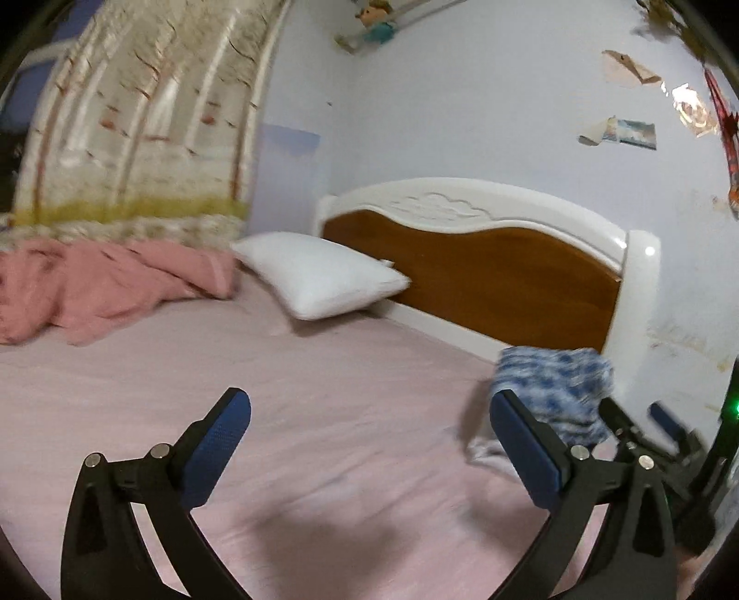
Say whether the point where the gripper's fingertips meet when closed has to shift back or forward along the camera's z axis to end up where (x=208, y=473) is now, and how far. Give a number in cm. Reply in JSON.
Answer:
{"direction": "back", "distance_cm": 6.2}

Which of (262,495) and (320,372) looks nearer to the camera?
(262,495)

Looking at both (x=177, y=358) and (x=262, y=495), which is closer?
(x=262, y=495)

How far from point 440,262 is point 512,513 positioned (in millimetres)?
756

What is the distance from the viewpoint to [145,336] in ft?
2.061

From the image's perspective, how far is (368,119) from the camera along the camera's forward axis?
114.8 centimetres

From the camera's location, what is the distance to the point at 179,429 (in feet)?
1.226

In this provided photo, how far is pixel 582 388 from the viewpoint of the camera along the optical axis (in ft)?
1.054

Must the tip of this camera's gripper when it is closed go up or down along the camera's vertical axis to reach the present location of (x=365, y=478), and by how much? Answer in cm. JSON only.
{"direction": "down", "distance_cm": 21.1}

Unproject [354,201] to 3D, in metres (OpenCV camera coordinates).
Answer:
(-0.055, -0.472, 1.188)

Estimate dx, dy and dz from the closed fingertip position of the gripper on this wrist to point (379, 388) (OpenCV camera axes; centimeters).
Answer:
(2.7, 13.8, 46.4)

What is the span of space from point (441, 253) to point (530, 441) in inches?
34.23

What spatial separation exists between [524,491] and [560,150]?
2.892 feet

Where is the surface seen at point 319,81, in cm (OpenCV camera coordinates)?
(-25.6, -121.9, 114.4)

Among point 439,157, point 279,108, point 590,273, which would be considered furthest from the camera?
point 279,108

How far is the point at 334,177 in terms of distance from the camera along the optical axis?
4.432 ft

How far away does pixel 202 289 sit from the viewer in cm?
94.7

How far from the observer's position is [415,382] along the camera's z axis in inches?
24.79

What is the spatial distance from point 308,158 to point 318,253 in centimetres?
73.9

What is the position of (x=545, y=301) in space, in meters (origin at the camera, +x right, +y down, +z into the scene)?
(0.480, -0.020, 0.657)

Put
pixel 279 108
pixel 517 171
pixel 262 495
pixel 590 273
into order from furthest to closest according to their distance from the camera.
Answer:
pixel 279 108 > pixel 517 171 > pixel 590 273 > pixel 262 495

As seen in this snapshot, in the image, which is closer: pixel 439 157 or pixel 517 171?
pixel 517 171

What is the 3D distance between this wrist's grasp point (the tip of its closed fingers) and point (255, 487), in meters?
0.316

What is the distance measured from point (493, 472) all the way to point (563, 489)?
0.405 meters

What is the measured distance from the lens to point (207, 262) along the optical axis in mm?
939

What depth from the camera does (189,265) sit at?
88.4 centimetres

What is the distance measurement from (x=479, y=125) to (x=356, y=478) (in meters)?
1.068
